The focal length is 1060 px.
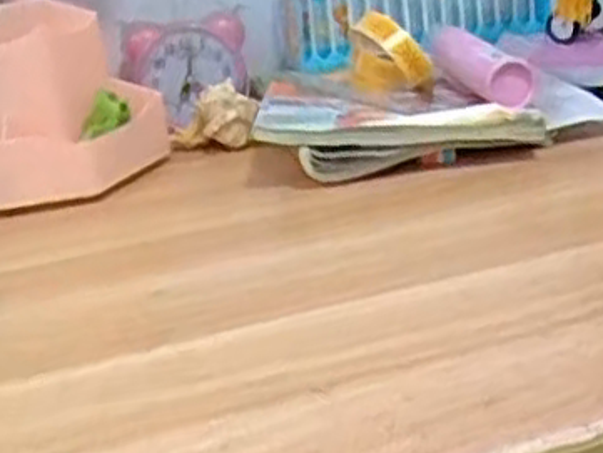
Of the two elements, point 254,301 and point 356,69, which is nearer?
point 254,301

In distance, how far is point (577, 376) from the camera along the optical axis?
0.40 metres

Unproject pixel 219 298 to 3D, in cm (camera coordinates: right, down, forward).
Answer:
(-4.0, 3.5, 52.2)

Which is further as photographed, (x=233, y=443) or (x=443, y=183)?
(x=443, y=183)

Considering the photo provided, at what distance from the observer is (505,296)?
0.48 m

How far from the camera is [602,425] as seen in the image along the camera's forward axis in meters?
0.36

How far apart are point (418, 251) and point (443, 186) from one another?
0.12 meters

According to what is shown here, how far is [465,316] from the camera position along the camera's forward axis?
0.46m

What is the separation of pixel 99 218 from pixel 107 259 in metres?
0.08

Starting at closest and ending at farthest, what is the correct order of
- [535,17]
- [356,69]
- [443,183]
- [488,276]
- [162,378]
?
[162,378] → [488,276] → [443,183] → [356,69] → [535,17]

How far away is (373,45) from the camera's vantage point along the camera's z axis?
0.77 meters

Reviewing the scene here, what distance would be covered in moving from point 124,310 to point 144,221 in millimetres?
142

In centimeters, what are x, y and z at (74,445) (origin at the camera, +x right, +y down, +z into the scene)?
(-8.4, 8.1, 40.2)

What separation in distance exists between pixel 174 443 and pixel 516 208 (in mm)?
277

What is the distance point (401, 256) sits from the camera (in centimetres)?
53.7

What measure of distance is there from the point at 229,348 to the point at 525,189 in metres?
0.24

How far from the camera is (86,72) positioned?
0.74 metres

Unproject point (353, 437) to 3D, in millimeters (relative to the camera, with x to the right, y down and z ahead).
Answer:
(19, 76, 382)

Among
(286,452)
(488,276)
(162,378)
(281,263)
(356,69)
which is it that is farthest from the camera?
(356,69)

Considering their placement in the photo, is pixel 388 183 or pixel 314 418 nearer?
pixel 314 418

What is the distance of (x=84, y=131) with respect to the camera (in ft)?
2.38

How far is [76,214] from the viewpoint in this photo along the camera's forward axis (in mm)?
680

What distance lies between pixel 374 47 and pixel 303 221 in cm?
20.1
